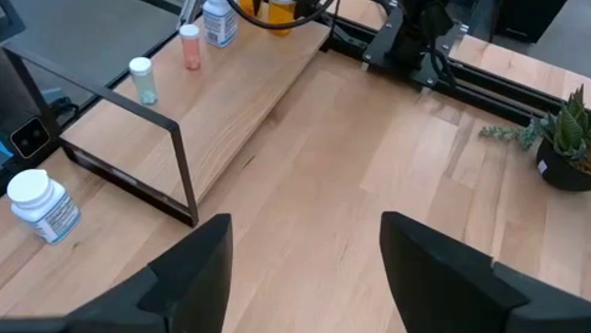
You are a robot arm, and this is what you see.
Measured against the white cap at 138,63, the white bottle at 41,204 falls to the left in the image.
The way the white cap at 138,63 must go, vertically in the frame, to land at the white bottle is down.
